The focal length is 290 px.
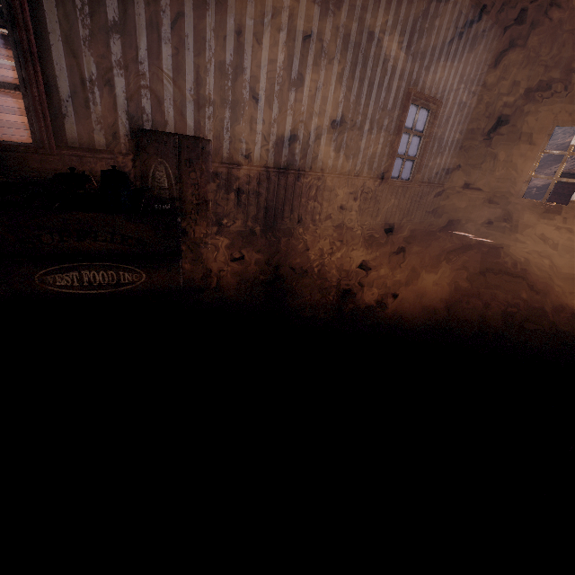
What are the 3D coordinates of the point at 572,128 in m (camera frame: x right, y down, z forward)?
(64.93, -36.30, 65.44)

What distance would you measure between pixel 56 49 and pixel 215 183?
1.73 metres

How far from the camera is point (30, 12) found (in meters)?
2.25

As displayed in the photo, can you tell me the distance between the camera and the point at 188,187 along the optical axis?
2.61m

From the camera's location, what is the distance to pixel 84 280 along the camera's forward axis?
6.30 ft

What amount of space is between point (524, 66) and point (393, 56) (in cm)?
312

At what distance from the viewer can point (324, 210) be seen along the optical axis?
489 cm

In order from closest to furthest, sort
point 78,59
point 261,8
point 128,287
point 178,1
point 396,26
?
point 128,287, point 78,59, point 178,1, point 261,8, point 396,26

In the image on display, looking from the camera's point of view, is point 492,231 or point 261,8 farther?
point 492,231

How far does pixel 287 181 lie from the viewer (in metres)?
4.22

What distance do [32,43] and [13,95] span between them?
11160 millimetres

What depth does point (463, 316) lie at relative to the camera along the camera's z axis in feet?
8.36

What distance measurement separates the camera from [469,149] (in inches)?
252

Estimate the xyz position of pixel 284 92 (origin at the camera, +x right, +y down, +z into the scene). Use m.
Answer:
(-0.04, -2.50, 3.68)

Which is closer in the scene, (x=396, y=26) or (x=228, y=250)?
(x=228, y=250)

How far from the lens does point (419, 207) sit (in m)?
6.51

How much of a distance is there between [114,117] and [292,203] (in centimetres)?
243

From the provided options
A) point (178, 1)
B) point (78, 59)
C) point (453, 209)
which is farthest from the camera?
point (453, 209)

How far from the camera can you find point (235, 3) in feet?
9.81

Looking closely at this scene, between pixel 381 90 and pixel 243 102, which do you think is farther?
pixel 381 90

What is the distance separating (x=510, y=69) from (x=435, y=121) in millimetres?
1870

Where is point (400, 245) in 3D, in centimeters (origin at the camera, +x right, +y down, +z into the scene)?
(176, -65, 450)

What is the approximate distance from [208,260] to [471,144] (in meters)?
6.60
